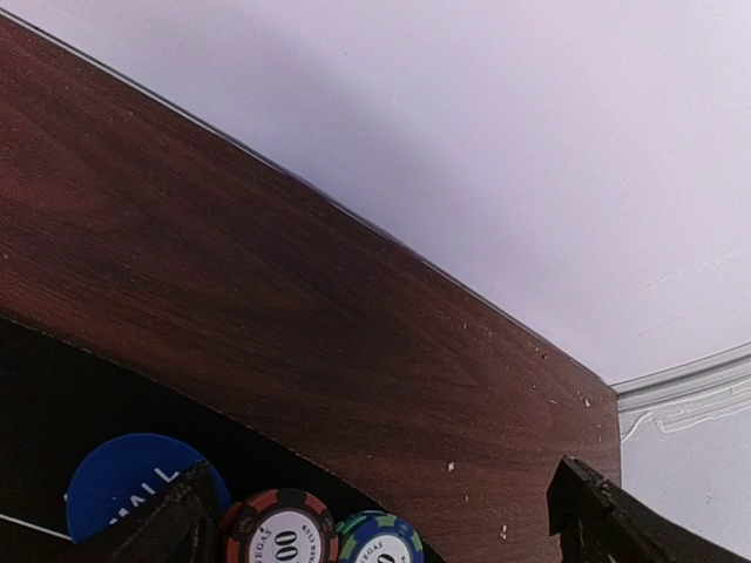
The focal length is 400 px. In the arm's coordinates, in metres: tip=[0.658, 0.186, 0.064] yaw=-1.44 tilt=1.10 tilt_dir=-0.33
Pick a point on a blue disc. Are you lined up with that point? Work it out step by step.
Blue disc: pixel (132, 466)
Going straight down, the gripper lands at: (310, 488)
Error right in the picture ≈ -0.058 m
Error up in the picture ≈ 0.001 m
Picture right, in the arm's axes = (cos(yaw), sin(yaw)) = (cos(-1.44), sin(-1.44)) = (0.130, -0.991)
Picture up, in the arm's axes = (-sin(yaw), cos(yaw)) = (0.991, 0.130)
Move = error right × picture right + error up × picture up = -0.058 × (0.130, -0.991) + 0.001 × (0.991, 0.130) = (-0.007, 0.058) m
New position = tip + move = (0.658, 0.186) + (-0.007, 0.058) = (0.651, 0.244) m
Length of the move = √((-0.007)² + 0.058²) = 0.058 m
Lined up (within 0.02 m)? 0.058 ≥ 0.02, so no
